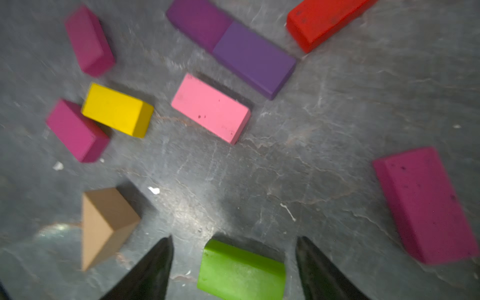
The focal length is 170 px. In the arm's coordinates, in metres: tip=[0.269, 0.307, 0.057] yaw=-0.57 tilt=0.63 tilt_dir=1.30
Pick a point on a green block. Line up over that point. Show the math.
Green block: at (239, 275)
Going straight down, the gripper lands at: (246, 224)
Gap right in the image ≈ -0.004 m
Gap up in the image ≈ -0.029 m
Image right, in the arm's axes = (cos(yaw), sin(yaw)) = (cos(-0.57), sin(-0.57)) = (0.842, -0.540)
Image up, in the arm's axes = (-sin(yaw), cos(yaw)) = (0.540, 0.842)
Move = gap right × image right + gap up × image up = -0.004 × (0.842, -0.540) + (-0.029) × (0.540, 0.842) = (-0.019, -0.022) m
New position = tip + move = (0.269, 0.307) + (-0.019, -0.022) = (0.250, 0.285) m
Length of the move = √((-0.019)² + (-0.022)²) = 0.029 m
Already lined up (within 0.02 m)? 0.029 ≥ 0.02, so no
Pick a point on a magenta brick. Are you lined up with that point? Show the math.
Magenta brick: at (75, 129)
Going straight down, the gripper lands at: (246, 224)
Gap right in the image ≈ -0.160 m
Gap up in the image ≈ 0.075 m
Image right, in the arm's axes = (cos(yaw), sin(yaw)) = (cos(-0.57), sin(-0.57)) = (0.842, -0.540)
Image up, in the arm's axes = (-sin(yaw), cos(yaw)) = (0.540, 0.842)
Move = gap right × image right + gap up × image up = -0.160 × (0.842, -0.540) + 0.075 × (0.540, 0.842) = (-0.094, 0.150) m
New position = tip + move = (0.269, 0.307) + (-0.094, 0.150) = (0.175, 0.457) m
Length of the move = √((-0.094)² + 0.150²) = 0.177 m
Lined up (within 0.02 m)? 0.177 ≥ 0.02, so no
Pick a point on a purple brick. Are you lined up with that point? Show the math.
Purple brick: at (252, 57)
Going straight down, the gripper lands at: (246, 224)
Gap right in the image ≈ 0.008 m
Gap up in the image ≈ 0.119 m
Image right, in the arm's axes = (cos(yaw), sin(yaw)) = (cos(-0.57), sin(-0.57)) = (0.842, -0.540)
Image up, in the arm's axes = (-sin(yaw), cos(yaw)) = (0.540, 0.842)
Move = gap right × image right + gap up × image up = 0.008 × (0.842, -0.540) + 0.119 × (0.540, 0.842) = (0.071, 0.096) m
New position = tip + move = (0.269, 0.307) + (0.071, 0.096) = (0.340, 0.403) m
Length of the move = √(0.071² + 0.096²) = 0.119 m
Lined up (within 0.02 m)? 0.119 ≥ 0.02, so no
